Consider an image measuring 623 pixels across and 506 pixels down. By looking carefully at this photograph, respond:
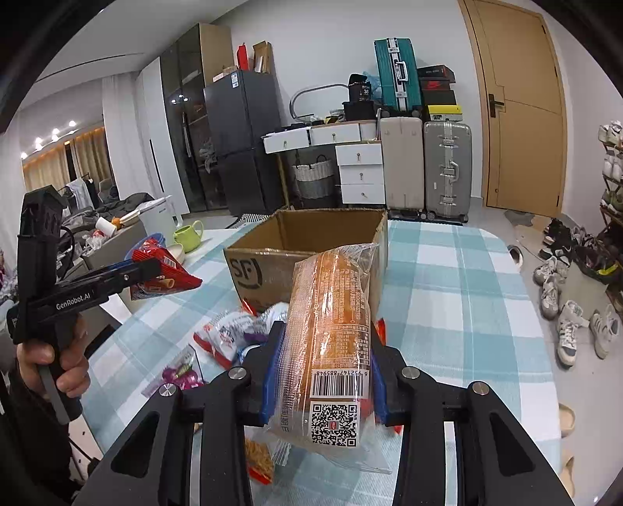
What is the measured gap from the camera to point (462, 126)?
4.192 feet

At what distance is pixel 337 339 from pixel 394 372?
28 millimetres

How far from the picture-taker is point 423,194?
5.625 feet

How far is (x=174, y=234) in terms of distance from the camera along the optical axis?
2.849 feet

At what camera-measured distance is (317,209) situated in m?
0.42

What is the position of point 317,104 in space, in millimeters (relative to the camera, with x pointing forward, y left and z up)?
(1967, 54, 1635)

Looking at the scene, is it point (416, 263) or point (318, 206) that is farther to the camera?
point (318, 206)

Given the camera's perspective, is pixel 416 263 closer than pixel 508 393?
No

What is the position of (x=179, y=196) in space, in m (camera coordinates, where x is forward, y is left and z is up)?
(2.839, 2.034, 1.038)

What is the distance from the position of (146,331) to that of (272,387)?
0.43 meters

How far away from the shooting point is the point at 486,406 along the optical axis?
52mm

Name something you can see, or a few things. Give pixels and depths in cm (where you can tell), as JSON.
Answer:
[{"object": "red bag", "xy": [163, 272], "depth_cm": 18.7}, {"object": "long clear-wrapped bread pack", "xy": [331, 331]}]

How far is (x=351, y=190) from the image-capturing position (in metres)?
1.97

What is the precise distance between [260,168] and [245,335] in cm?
215.6

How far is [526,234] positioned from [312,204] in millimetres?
1955

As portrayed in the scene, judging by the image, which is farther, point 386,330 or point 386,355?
point 386,330

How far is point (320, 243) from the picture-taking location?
454 millimetres

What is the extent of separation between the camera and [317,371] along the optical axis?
88 millimetres
